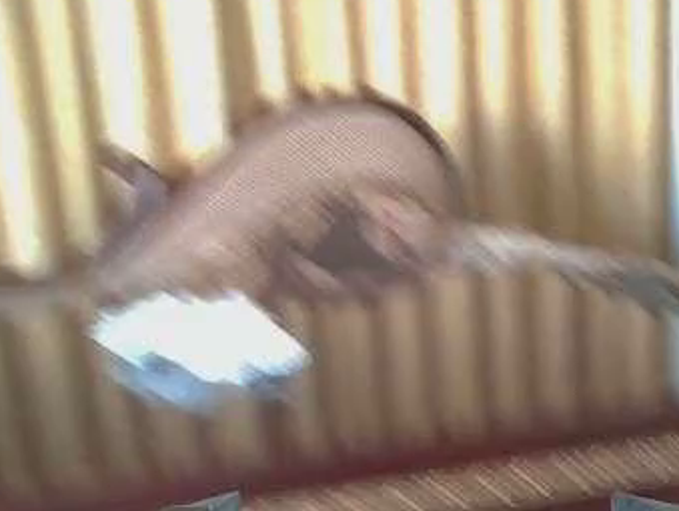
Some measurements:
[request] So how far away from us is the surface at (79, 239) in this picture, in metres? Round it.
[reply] roughly 2.42 m
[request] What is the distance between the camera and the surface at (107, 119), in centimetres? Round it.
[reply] roughly 240 cm
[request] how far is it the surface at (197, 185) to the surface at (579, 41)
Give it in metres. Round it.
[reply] roughly 1.43 m
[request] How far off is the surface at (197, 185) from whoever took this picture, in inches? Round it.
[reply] roughly 76 in
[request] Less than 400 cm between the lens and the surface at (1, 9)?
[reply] yes
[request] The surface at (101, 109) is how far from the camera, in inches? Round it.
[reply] roughly 94 in
